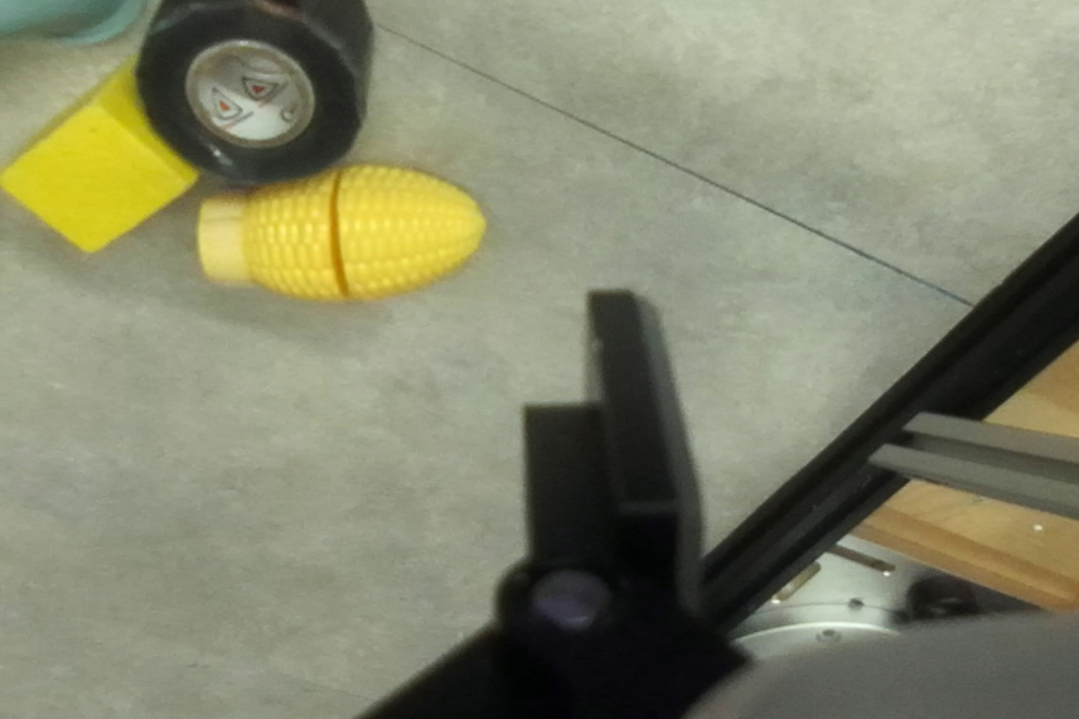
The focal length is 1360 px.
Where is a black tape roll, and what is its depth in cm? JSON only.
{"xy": [260, 38], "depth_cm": 32.2}
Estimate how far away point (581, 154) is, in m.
0.381
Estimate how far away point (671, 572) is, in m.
0.112
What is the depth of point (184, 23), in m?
0.321
